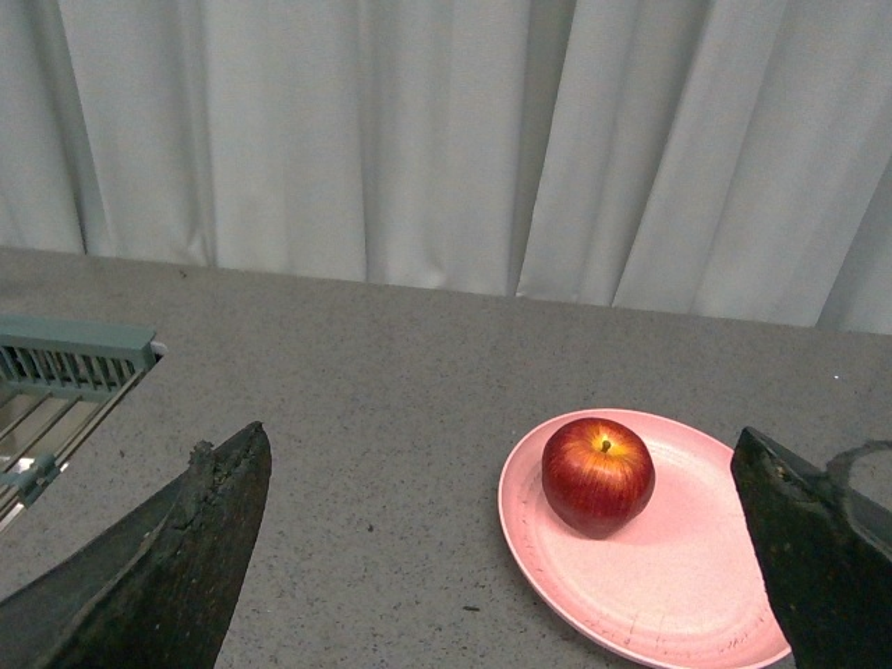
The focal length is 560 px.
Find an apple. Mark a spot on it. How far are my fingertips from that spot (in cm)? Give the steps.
Where the fingertips would meet: at (500, 445), depth ≈ 10.2 cm
Apple: at (600, 477), depth ≈ 37.8 cm
Ahead = object depth − fingertip depth = 37.8 − 10.2 = 27.6 cm
Right of the fingertips ≈ 9.6 cm
Down from the fingertips ≈ 7.2 cm
Distance = √(ahead² + right² + down²) = √(27.6² + 9.6² + 7.2²) = 30.1 cm
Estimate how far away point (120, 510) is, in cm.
42.1
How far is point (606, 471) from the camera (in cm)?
37.9
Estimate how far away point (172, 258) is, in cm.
76.5
